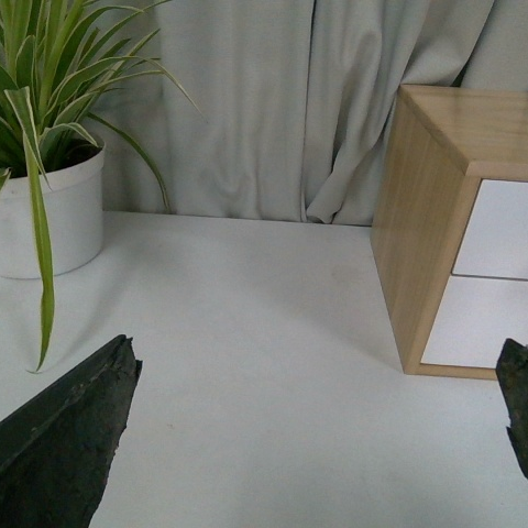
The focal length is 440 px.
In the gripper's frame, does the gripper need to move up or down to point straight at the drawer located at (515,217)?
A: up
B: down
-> B
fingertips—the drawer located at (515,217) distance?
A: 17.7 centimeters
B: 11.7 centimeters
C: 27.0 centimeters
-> C
